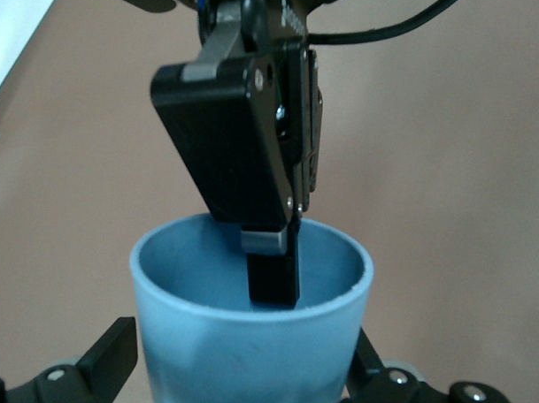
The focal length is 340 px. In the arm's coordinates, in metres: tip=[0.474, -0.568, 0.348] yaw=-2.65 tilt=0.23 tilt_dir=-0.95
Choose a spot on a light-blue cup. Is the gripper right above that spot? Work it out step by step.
Light-blue cup: pixel (227, 356)
Spot straight below the gripper: (237, 339)
Error right in the picture ≈ 0.003 m
Error up in the picture ≈ 0.008 m, after correcting for the viewing angle (in raw pixels, the point is below the landing spot)
Picture right, in the arm's axes = (cos(yaw), sin(yaw)) = (cos(-2.65), sin(-2.65)) = (-0.882, -0.472)
Picture up, in the arm's axes = (-sin(yaw), cos(yaw)) = (0.472, -0.882)
Move = error right × picture right + error up × picture up = 0.003 × (-0.882, -0.472) + 0.008 × (0.472, -0.882) = (0.001, -0.008) m
Target = tip + move = (0.474, -0.568) + (0.001, -0.008) = (0.475, -0.576) m
Length of the move = √(0.001² + (-0.008)²) = 0.008 m
Lined up (within 0.02 m)? 0.008 < 0.02, so yes
